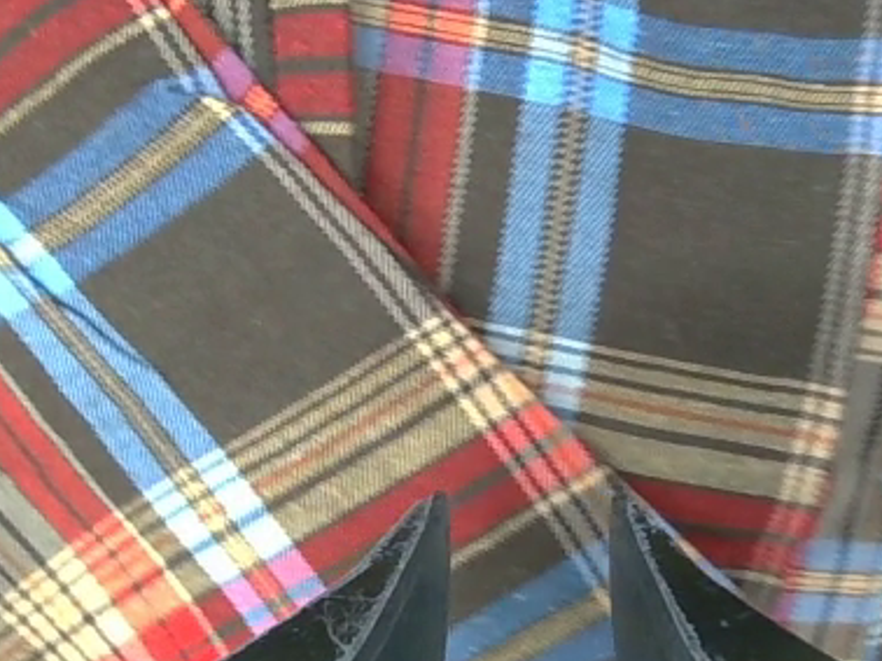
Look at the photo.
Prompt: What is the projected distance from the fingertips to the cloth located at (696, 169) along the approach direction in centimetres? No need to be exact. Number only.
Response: 6

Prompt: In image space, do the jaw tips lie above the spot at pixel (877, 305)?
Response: no

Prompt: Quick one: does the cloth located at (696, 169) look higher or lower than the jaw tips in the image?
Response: higher

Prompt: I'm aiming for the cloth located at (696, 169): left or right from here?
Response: right

